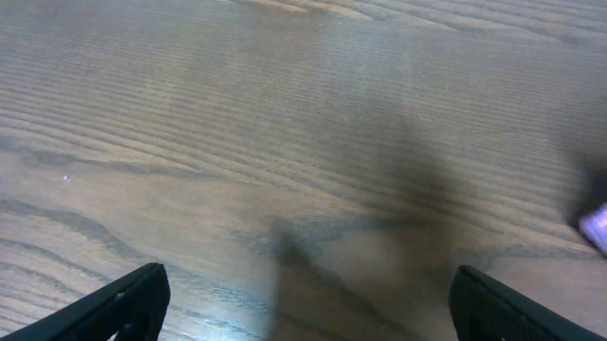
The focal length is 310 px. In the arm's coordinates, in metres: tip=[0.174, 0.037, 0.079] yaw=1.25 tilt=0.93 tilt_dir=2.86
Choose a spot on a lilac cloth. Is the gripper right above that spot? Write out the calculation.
Lilac cloth: pixel (593, 223)
Going straight down, the gripper lands at: (310, 301)
Gap right in the picture ≈ 0.166 m
Gap up in the picture ≈ 0.043 m
Picture right, in the arm's axes = (cos(yaw), sin(yaw)) = (cos(1.25), sin(1.25)) = (0.315, 0.949)
Picture up, in the arm's axes = (-sin(yaw), cos(yaw)) = (-0.949, 0.315)
Move = gap right · picture right + gap up · picture up = 0.166 · (0.315, 0.949) + 0.043 · (-0.949, 0.315) = (0.011, 0.171) m
New position = tip + move = (0.174, 0.037) + (0.011, 0.171) = (0.185, 0.208) m
Distance to move = √(0.011² + 0.171²) = 0.171 m
Lined up (within 0.02 m)? 0.171 ≥ 0.02, so no
